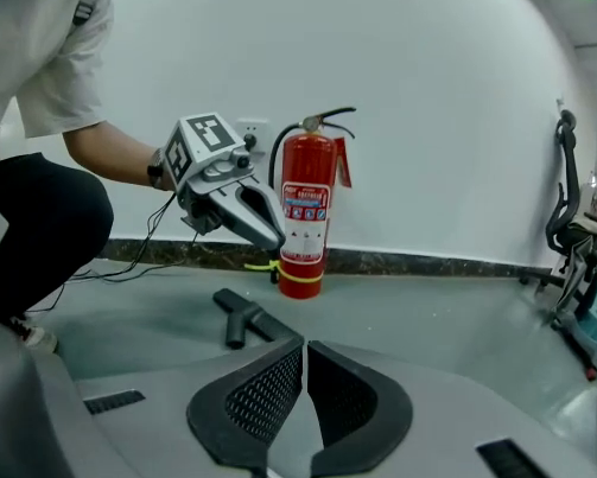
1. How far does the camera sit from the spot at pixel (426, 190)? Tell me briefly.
The distance between the lens and the spot at pixel (426, 190) is 52.8 cm.
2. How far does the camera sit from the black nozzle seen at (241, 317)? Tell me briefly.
The distance between the lens and the black nozzle seen at (241, 317) is 35.3 cm.
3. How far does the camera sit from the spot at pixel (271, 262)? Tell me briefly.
The distance between the lens and the spot at pixel (271, 262) is 50.6 cm.
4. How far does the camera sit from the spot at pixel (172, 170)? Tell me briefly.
The distance between the lens and the spot at pixel (172, 170) is 19.6 cm.
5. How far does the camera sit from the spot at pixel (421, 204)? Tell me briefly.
The distance between the lens and the spot at pixel (421, 204) is 54.5 cm.
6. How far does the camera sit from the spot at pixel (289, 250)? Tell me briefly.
The distance between the lens and the spot at pixel (289, 250) is 44.3 cm.
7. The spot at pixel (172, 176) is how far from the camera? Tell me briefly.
Measured from the camera, the spot at pixel (172, 176) is 20.0 cm away.
